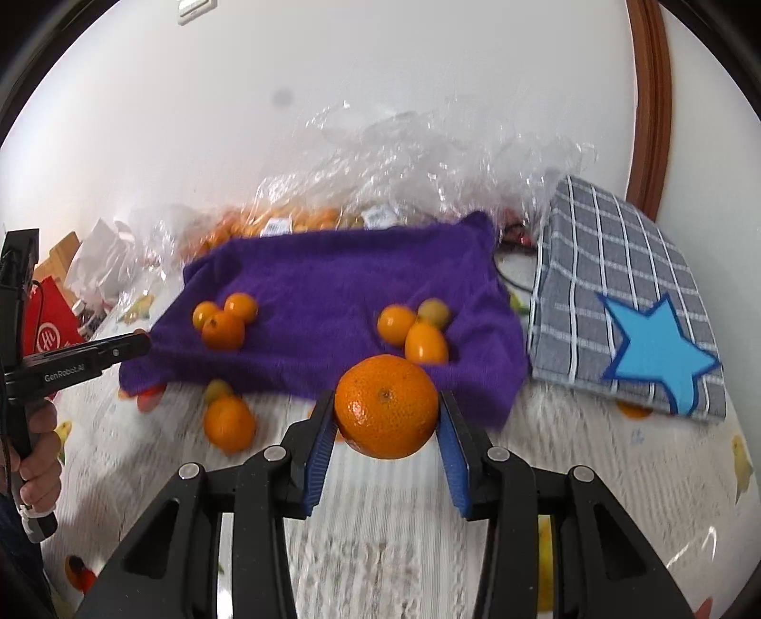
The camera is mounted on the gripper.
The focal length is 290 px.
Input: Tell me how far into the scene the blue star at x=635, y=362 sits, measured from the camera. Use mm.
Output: 176
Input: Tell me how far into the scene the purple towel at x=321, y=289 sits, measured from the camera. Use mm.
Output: 310
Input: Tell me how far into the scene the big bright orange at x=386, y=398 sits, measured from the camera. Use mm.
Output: 102
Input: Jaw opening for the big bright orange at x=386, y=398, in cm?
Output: 3.9
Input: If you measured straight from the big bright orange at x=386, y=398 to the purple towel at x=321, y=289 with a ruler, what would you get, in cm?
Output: 22.9
